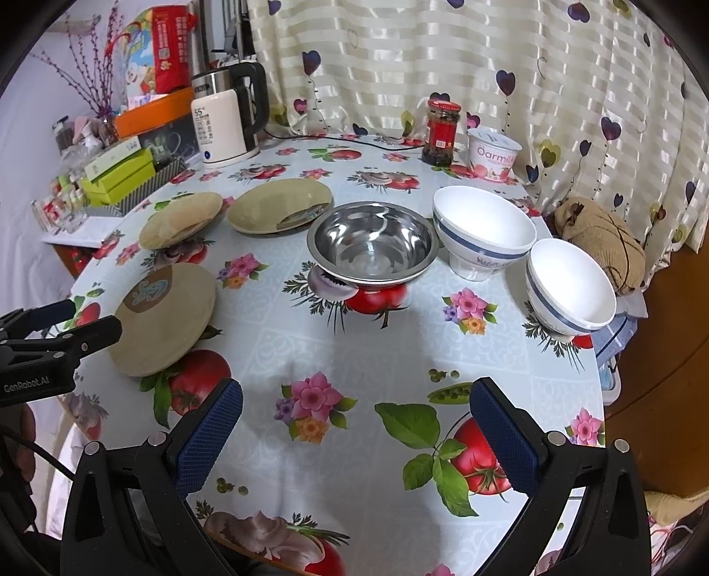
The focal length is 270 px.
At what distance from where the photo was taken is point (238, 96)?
1.367 feet

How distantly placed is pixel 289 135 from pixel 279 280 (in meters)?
0.56

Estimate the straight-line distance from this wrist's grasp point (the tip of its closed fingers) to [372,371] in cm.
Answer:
8.5

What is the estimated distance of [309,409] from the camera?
0.19 meters

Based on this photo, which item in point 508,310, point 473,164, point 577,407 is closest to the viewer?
point 577,407

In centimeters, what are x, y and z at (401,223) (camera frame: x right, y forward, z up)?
(5.2, 28.5, 8.5)

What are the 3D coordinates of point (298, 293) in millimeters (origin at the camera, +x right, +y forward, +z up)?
(-54, 264, 8)

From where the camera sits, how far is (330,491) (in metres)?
0.15

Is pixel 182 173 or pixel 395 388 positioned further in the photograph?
pixel 182 173

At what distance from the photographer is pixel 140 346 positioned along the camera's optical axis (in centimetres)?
21.6

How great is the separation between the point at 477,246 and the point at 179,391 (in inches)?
11.31

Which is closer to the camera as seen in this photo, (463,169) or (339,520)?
(339,520)

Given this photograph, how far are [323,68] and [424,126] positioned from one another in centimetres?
27.0

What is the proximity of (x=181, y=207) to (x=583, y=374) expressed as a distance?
1.939 feet

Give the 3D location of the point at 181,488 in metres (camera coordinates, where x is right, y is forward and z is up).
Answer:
(-0.050, 0.053, -0.054)

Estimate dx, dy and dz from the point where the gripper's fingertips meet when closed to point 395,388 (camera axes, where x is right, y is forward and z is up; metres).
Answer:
(0.031, 0.072, -0.030)

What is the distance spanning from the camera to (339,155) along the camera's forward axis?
51.1cm

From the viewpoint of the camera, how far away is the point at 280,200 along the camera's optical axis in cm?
37.2

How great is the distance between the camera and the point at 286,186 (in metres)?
0.39

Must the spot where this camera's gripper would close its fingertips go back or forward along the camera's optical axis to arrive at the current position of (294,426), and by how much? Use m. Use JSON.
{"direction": "forward", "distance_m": 0.053}

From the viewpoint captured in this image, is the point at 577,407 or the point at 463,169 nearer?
the point at 577,407

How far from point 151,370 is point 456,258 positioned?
31.3 cm

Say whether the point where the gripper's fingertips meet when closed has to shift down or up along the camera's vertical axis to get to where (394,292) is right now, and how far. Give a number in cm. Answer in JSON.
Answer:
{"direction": "up", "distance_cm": 4.5}

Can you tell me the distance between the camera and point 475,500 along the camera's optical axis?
5.51 inches

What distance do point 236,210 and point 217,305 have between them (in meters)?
0.16

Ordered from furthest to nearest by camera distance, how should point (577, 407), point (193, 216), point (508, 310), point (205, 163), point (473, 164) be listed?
point (205, 163), point (473, 164), point (193, 216), point (508, 310), point (577, 407)

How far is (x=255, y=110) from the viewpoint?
47.8cm
